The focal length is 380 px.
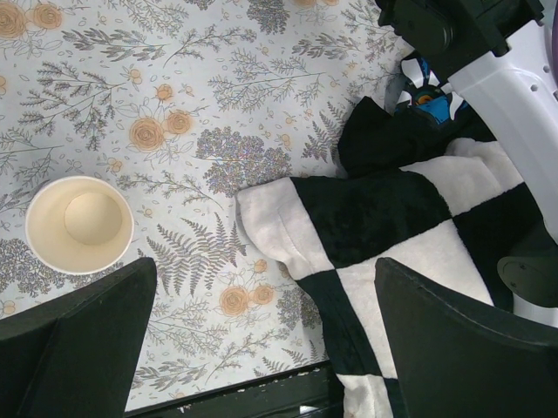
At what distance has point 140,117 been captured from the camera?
17.55 inches

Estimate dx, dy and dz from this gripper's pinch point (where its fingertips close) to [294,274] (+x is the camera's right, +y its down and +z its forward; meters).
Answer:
(0.024, 0.064, 0.333)

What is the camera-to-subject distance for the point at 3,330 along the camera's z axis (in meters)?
0.074

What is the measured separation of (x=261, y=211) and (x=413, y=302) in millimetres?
370

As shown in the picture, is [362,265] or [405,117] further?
[405,117]

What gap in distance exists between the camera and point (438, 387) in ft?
0.310

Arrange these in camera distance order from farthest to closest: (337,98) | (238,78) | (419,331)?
(337,98) → (238,78) → (419,331)

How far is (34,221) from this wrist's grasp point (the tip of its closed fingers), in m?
0.274

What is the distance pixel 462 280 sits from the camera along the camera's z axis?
418 millimetres

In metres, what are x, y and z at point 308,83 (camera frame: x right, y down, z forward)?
(0.040, -0.175, 0.523)

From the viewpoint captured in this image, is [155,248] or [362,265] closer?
[362,265]

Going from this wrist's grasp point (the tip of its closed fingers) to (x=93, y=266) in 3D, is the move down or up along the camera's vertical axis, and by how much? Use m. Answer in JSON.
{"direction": "down", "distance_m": 0.032}

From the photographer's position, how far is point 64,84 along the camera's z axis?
0.415 m

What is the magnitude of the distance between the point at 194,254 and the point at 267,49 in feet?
0.942

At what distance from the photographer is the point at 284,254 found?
46.6 centimetres

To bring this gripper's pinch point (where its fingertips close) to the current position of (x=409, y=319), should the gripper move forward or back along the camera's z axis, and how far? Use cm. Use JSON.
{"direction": "back", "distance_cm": 3.6}

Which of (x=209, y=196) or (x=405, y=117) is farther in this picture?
(x=405, y=117)

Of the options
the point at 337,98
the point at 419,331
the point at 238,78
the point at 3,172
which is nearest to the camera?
the point at 419,331

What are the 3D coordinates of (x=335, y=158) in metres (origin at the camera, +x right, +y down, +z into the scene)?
(0.081, -0.072, 0.543)

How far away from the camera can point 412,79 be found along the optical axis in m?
0.532

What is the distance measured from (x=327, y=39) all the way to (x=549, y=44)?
30.0cm

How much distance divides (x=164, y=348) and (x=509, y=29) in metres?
0.481

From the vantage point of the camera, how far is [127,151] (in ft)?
1.449

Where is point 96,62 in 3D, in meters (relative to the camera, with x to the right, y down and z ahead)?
(-0.210, -0.169, 0.426)

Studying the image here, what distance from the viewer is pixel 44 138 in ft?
1.343

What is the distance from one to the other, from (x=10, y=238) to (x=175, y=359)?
238mm

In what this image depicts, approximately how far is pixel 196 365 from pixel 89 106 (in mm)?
344
